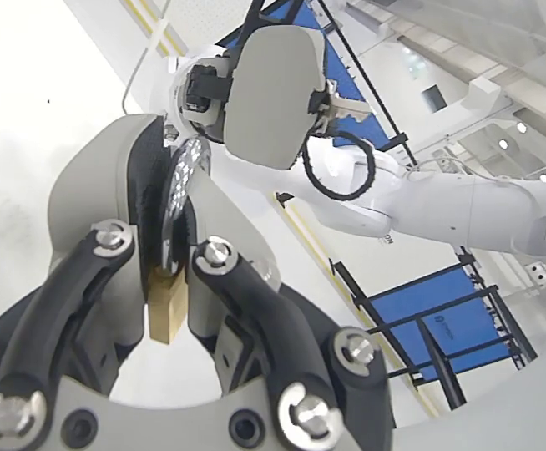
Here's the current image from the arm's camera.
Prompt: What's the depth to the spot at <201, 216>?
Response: Approximately 0.11 metres.

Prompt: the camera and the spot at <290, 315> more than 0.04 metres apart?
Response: Yes.

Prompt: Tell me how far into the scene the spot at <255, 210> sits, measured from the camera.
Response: Approximately 3.20 metres.

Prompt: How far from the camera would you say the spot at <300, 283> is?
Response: Approximately 3.45 metres.

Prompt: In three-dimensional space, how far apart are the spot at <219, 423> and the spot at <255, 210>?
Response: Approximately 3.14 metres.

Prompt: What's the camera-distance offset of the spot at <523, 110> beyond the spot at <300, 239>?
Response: Approximately 2.40 metres.

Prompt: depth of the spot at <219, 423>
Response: Approximately 0.07 metres.

